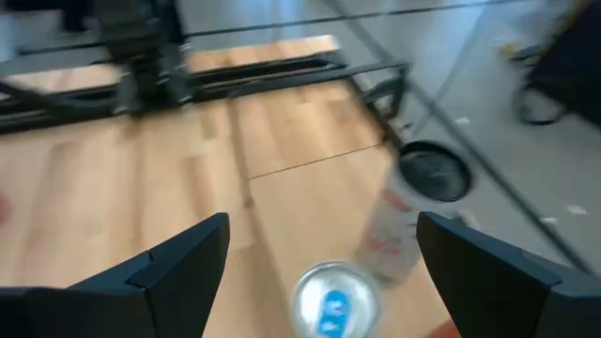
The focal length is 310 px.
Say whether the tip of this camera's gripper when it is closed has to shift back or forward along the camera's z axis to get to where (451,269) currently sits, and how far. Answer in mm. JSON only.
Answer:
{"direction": "back", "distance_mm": 22}

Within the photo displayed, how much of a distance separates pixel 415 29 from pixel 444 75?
2.395ft

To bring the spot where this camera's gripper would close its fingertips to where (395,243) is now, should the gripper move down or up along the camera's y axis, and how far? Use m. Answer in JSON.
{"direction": "down", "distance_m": 0.040}

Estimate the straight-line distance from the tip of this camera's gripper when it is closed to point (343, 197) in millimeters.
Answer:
275

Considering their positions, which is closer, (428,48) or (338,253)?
(338,253)

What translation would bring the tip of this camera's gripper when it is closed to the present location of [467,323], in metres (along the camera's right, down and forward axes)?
(0.035, 0.023, -0.028)

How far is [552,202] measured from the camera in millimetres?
1502

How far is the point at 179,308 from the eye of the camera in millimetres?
71

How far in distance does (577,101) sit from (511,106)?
35.5 centimetres

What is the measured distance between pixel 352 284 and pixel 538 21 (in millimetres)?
3735

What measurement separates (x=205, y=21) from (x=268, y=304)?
8.899 ft

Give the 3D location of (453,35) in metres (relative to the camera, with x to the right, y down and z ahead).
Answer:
(1.339, -1.179, 2.618)

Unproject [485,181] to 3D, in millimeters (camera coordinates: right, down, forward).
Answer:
(973, 57, 1578)

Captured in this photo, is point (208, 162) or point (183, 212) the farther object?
point (208, 162)

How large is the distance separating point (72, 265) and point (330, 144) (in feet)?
1.267

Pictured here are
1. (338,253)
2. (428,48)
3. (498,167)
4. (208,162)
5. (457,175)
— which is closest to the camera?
(457,175)

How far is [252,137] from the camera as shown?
1.671 ft

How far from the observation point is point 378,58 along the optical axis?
2342 millimetres

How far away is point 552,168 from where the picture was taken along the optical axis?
65.01 inches

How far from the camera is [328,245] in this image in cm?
33.7

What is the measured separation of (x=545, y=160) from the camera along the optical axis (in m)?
1.691

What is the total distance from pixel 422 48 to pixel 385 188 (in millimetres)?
2634

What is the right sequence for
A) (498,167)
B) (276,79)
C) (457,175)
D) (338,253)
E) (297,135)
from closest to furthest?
(457,175), (338,253), (297,135), (276,79), (498,167)

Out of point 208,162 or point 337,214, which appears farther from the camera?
point 208,162

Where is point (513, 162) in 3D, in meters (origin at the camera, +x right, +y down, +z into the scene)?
(1.188, -0.044, 1.670)

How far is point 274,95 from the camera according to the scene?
58.5 centimetres

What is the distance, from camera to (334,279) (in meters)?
0.182
